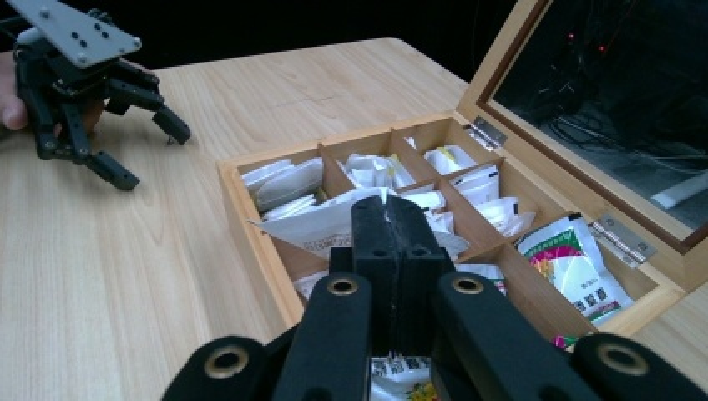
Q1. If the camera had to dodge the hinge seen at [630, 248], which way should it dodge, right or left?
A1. left

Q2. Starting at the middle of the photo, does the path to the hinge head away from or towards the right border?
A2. towards

